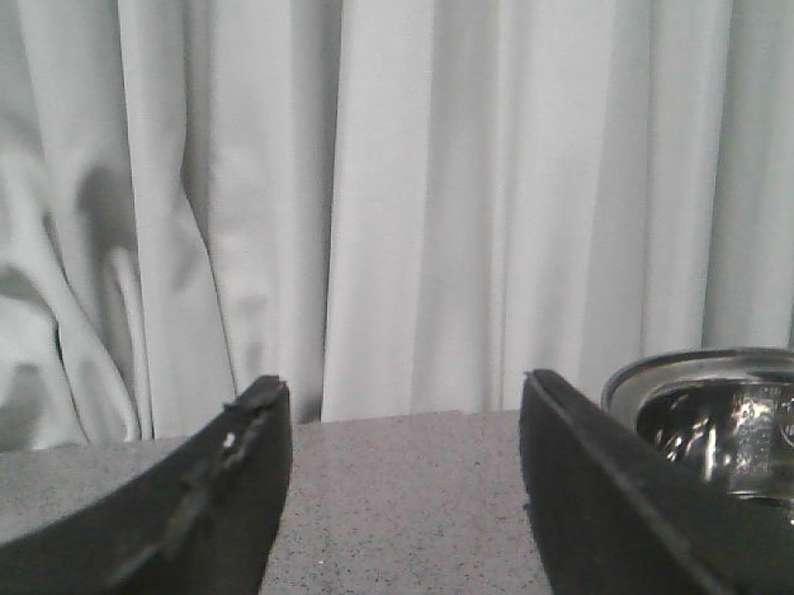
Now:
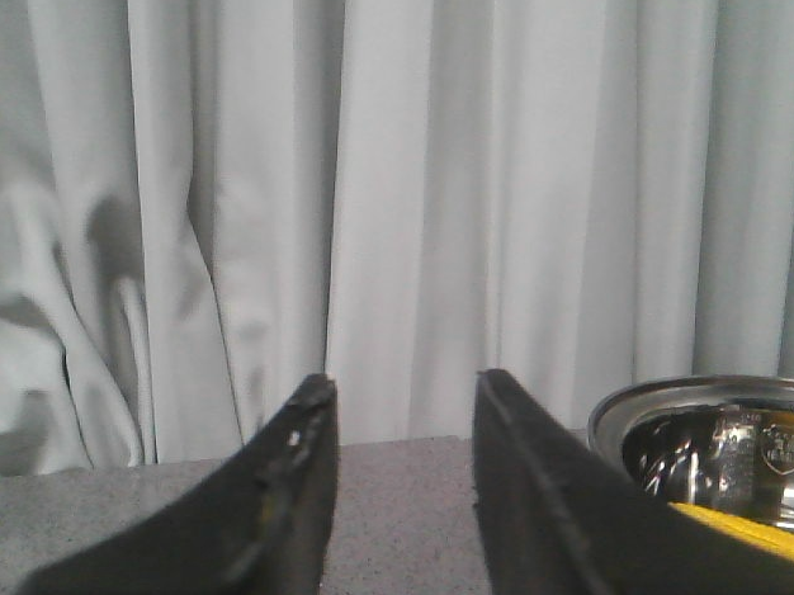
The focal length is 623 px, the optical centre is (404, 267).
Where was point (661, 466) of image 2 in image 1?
[677, 441]
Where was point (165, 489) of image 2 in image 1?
hidden
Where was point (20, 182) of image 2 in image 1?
[7, 149]
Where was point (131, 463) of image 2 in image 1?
[127, 438]
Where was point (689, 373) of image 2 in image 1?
[701, 348]
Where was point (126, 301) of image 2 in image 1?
[119, 273]
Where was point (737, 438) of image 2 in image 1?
[755, 412]
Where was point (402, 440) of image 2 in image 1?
[405, 416]
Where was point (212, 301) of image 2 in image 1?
[208, 272]
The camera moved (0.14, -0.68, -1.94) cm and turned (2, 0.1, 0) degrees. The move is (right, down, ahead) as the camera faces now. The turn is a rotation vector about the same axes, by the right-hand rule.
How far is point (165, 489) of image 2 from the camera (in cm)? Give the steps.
Same point in image 1: hidden, so can't triangulate
Depth ≈ 52.8 cm
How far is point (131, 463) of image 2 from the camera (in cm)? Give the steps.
Same point in image 1: (127, 438)
Lens distortion: small
Without the rotation = (127, 438) rotated by (-2, -0.1, 0) degrees = (123, 462)
Disparity in x = 123 − 131 = -8 px, too small to triangulate
Depth ≈ 56.9 cm
